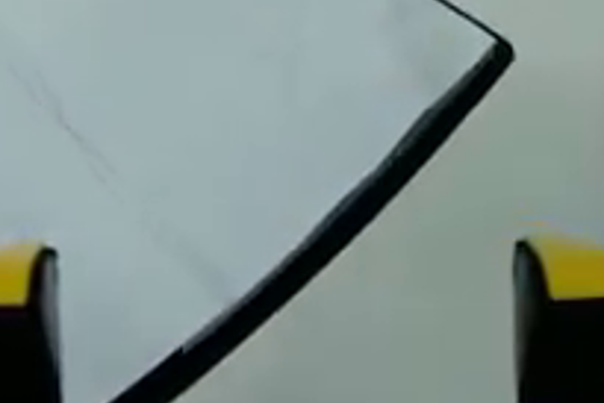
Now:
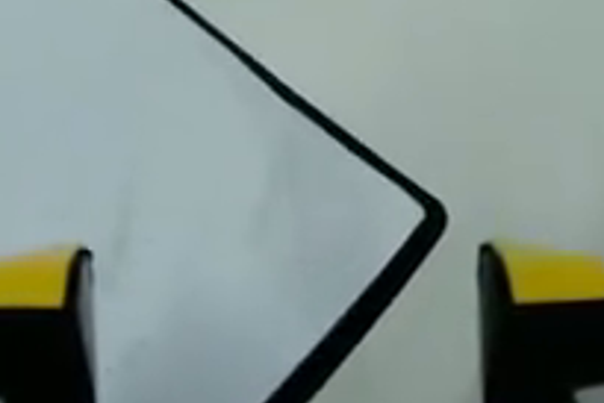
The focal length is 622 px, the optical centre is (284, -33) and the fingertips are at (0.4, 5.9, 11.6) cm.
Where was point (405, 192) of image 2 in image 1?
[481, 31]
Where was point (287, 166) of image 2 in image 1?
[401, 13]
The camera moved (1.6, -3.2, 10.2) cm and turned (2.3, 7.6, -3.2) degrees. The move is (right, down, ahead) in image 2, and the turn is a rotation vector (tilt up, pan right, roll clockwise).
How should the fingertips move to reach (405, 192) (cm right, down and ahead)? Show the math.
In image 1: (481, 31)
Lens distortion: too large to triangulate
Depth by eye ≈ 21.3 cm
Right of the camera ≈ 4.4 cm
Down from the camera ≈ 8.2 cm
From the fingertips = (right, down, depth) − fingertips = (4.4, 8.2, 21.3) − (0.4, 5.9, 11.6) = (4.0, 2.3, 9.7) cm
Between the fingers? no
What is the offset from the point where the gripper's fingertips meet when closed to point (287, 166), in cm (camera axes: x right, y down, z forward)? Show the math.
In image 1: (401, 13)
Lens distortion: small
Corrected for the turn = (401, 13) rotated by (-2.3, -7.6, 3.2) degrees = (314, 41)
Shift in y = 41 − 166 = -125 px
Pixels from centre = 41 − (-33) = 74 px
Depth = (focal length × move down − pixels from centre × move ahead) ÷ shift = (622 × (-3.2) − 74 × 10.2) ÷ (-125) = (-1990.4 − 754.8) ÷ (-125) = -2745.2 ÷ (-125) = 22.0 cm
Right of the camera ≈ 0.1 cm
Down from the camera ≈ 7.3 cm
From the fingertips = (right, down, depth) − fingertips = (0.1, 7.3, 22.0) − (0.4, 5.9, 11.6) = (-0.3, 1.4, 10.4) cm
Between the fingers? no
